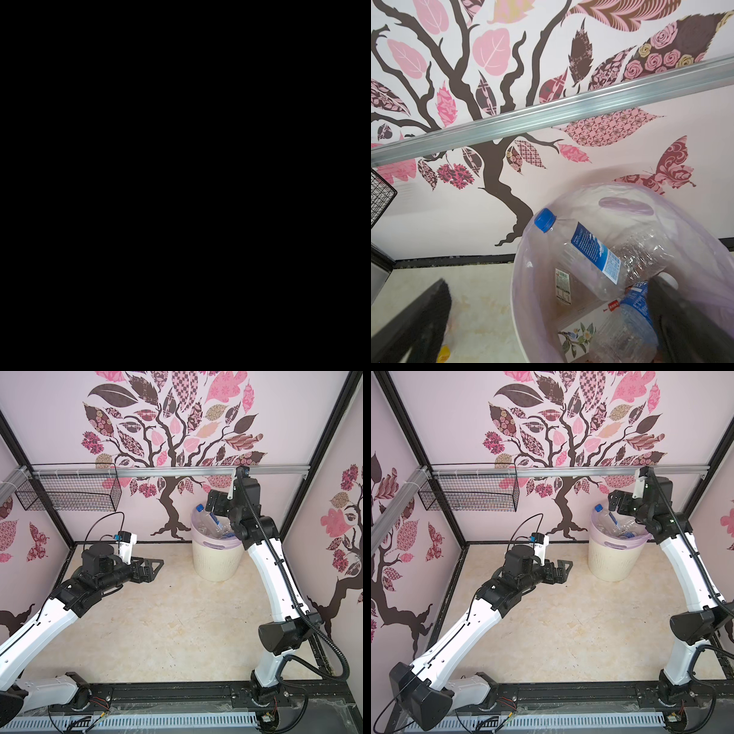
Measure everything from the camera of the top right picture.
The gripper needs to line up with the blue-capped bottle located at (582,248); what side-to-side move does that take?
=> right by 4.7 cm
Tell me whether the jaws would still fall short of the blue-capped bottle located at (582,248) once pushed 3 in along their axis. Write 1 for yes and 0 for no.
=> 1
